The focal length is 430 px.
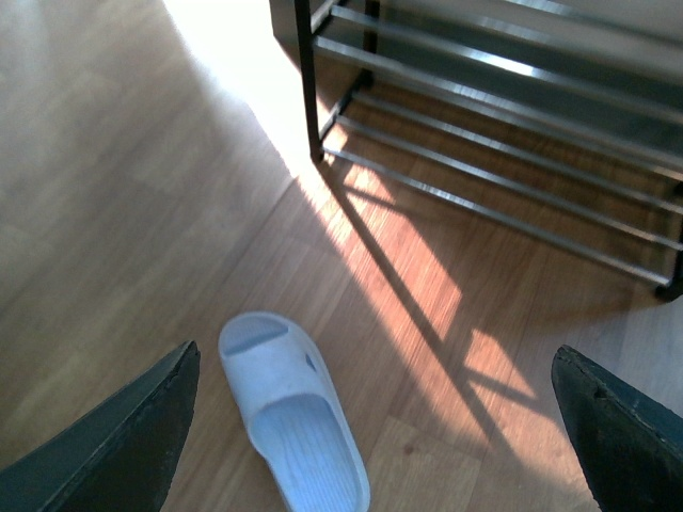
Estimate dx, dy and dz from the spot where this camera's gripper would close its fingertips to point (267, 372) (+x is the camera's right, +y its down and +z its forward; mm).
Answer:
(-86, 94, 344)

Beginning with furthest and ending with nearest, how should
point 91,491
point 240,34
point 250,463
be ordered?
point 240,34 → point 250,463 → point 91,491

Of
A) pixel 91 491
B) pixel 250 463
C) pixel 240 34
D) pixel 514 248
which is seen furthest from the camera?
pixel 240 34

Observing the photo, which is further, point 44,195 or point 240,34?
point 240,34

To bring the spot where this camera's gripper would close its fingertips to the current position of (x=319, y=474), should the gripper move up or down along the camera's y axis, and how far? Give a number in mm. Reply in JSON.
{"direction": "down", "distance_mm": 191}

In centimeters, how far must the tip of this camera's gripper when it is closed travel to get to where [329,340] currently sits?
42.1

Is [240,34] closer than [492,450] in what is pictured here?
No

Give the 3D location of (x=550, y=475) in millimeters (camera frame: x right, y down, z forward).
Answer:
(219, 225, 443)

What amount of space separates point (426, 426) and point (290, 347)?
17.3 centimetres

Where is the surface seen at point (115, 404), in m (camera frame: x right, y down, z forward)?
(-0.040, 0.025, 0.074)

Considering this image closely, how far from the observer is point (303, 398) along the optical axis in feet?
1.46

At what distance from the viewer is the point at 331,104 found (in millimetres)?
702

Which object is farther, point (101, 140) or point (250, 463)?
point (101, 140)

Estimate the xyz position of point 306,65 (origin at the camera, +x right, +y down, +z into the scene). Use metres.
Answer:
(-0.043, -0.238, 0.515)

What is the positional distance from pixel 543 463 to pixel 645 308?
242 mm

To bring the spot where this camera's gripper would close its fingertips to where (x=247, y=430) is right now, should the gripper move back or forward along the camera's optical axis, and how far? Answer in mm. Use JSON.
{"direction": "forward", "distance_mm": 318}

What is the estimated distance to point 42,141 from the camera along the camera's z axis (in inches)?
26.94

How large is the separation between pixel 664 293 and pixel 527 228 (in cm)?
18.1

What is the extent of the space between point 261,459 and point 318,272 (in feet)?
0.76

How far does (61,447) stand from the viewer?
6.4 cm

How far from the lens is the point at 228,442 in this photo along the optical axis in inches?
18.08

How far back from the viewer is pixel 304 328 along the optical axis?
52.2 centimetres

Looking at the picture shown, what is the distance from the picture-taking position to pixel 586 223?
0.59m

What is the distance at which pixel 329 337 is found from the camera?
0.52 m

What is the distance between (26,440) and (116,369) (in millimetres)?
112

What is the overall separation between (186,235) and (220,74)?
0.34m

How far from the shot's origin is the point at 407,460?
45.1 cm
